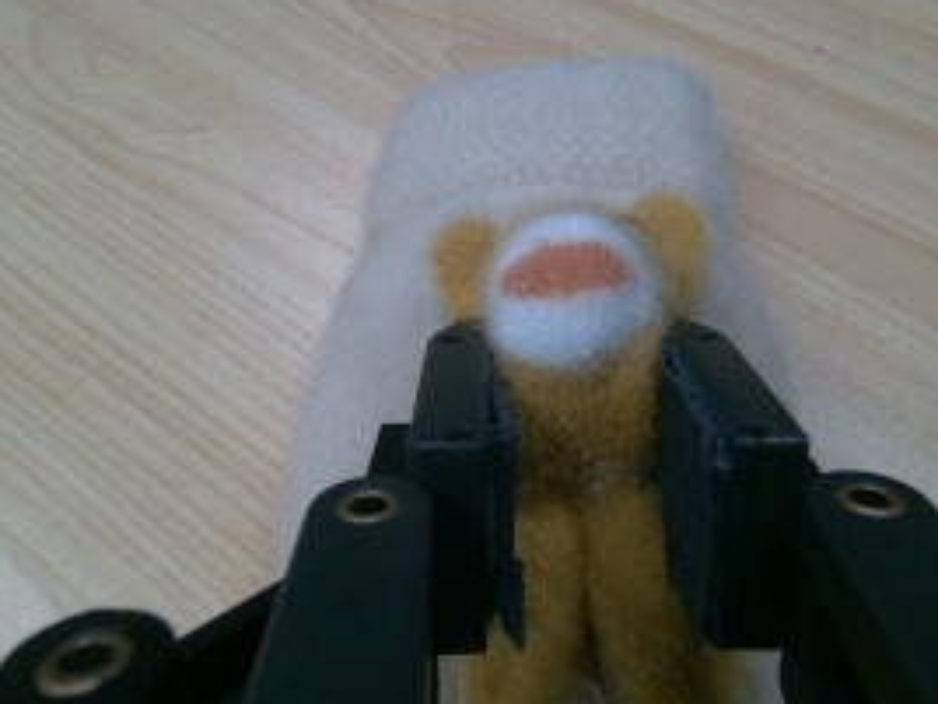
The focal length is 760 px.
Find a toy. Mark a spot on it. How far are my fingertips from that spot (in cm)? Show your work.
Where the fingertips would meet: pixel (565, 384), depth ≈ 11.2 cm
Toy: pixel (575, 281), depth ≈ 9.6 cm
Ahead = object depth - fingertip depth = 9.6 - 11.2 = -1.6 cm
Right of the fingertips ≈ 0.0 cm
Down from the fingertips ≈ -1.4 cm
Total distance = √(ahead² + right² + down²) = √((-1.6)² + 0.0² + (-1.4)²) = 2.1 cm
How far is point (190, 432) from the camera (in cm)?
15.2
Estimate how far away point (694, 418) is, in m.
0.08
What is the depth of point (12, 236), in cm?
18.0
